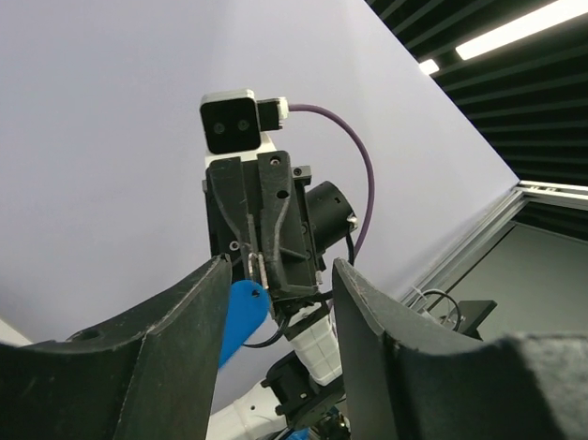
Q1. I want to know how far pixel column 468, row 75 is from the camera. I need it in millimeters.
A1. 2701 millimeters

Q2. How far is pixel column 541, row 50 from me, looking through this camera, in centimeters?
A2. 207.0 centimeters

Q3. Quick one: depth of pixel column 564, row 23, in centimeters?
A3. 186.8 centimeters

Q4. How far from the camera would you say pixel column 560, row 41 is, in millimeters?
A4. 1951 millimeters

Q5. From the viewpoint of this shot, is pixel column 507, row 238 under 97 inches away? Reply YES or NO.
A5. NO

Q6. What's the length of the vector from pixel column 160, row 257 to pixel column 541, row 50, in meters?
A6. 2.369 meters

